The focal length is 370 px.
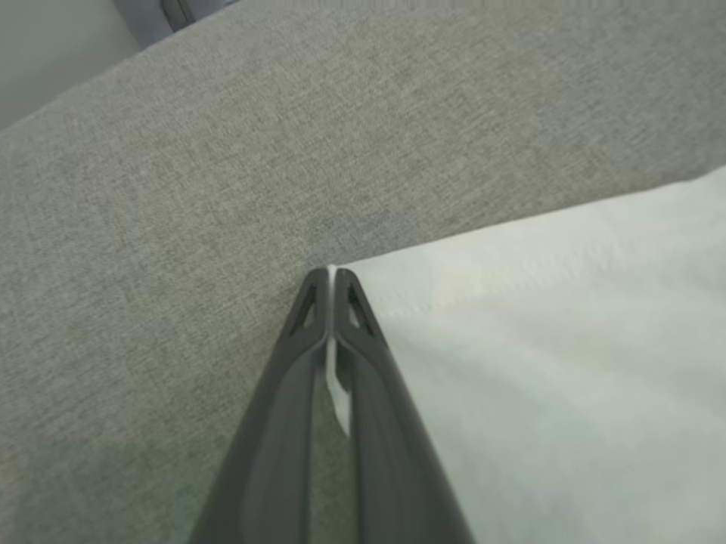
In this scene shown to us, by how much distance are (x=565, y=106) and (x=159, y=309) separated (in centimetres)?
13.8

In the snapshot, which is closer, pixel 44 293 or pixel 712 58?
pixel 44 293

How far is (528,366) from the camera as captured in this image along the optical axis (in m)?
0.100

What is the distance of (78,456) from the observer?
0.086 m

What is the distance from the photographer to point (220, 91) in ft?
0.374

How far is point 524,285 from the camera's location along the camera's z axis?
4.26 inches

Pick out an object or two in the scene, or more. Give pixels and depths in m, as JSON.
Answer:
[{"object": "white sleeve", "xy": [592, 341], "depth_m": 0.103}]

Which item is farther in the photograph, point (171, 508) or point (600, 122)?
point (600, 122)

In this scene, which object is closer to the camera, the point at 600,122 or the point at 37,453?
the point at 37,453

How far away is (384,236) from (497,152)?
1.75 inches

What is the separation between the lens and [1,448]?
84mm

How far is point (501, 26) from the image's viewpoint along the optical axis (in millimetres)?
128

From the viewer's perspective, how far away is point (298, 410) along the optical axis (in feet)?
0.222

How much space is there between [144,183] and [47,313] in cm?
4.6

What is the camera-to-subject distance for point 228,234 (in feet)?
0.336

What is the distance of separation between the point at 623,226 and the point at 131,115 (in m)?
0.155

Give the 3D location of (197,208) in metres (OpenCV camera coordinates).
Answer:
(-0.049, -0.019, 0.103)

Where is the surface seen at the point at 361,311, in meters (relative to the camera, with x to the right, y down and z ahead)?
(-0.001, 0.010, 0.092)
